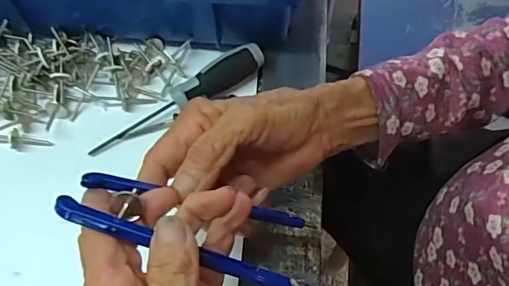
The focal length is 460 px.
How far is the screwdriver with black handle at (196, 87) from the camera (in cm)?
34.9
